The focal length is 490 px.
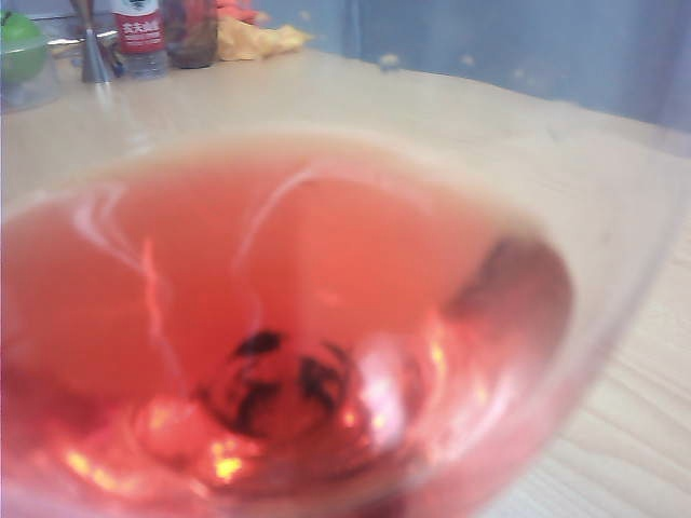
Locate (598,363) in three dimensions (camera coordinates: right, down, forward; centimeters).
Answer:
(12.2, 5.2, 24.3)

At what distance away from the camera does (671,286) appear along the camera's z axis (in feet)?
1.01

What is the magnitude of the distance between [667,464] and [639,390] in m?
0.04

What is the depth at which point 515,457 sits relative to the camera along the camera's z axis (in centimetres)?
19.9

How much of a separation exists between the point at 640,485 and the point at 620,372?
0.211 ft

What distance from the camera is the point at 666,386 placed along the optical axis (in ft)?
0.77

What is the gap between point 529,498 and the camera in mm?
184

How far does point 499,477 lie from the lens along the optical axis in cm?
19.0

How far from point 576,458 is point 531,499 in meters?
0.03

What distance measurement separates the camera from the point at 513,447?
0.662ft

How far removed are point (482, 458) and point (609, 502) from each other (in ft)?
0.16

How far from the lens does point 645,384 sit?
237mm

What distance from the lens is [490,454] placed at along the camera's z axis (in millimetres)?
198

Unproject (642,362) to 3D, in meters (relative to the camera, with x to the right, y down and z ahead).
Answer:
(0.148, 0.053, 0.250)

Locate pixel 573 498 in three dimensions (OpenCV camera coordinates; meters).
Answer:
(0.083, 0.090, 0.185)

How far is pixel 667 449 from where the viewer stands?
0.21 m
